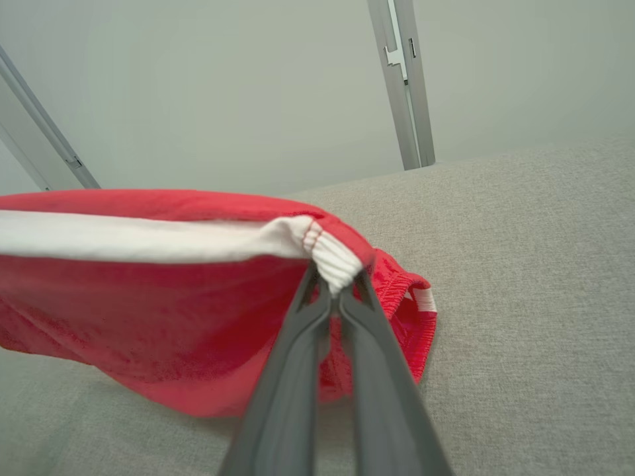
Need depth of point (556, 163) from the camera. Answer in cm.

35.5 cm

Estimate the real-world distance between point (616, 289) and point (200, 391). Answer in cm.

27.3 cm

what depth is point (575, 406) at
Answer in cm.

16.6 cm

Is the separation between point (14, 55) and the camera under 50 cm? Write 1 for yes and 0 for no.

0

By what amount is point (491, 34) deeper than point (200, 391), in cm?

38.2 cm

